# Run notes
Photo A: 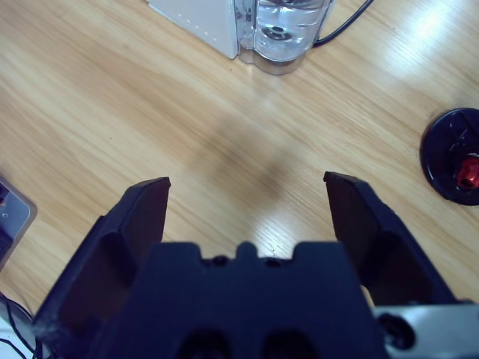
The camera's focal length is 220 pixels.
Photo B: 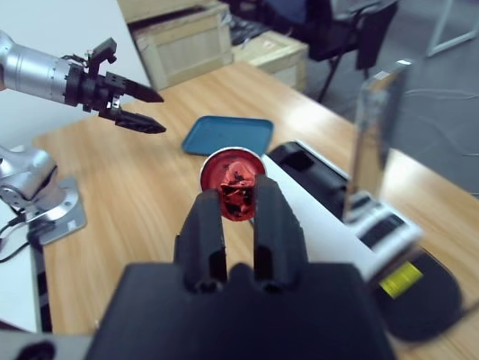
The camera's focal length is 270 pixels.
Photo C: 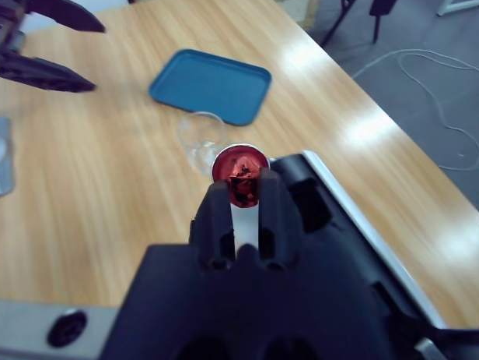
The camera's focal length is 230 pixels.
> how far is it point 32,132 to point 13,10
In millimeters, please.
306 millimetres
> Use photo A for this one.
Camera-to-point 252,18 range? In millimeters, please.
191 millimetres
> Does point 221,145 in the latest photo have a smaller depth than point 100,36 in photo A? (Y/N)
N
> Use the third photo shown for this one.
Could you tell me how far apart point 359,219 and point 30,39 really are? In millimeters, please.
855 millimetres
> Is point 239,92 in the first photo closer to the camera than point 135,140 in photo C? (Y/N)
Y
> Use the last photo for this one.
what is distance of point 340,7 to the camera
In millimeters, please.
2001 millimetres
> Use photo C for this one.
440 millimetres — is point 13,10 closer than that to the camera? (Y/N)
Y
